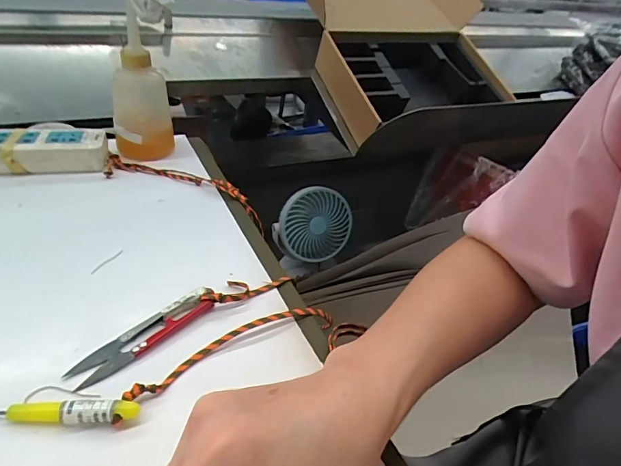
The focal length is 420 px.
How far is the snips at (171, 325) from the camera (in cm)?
27.2
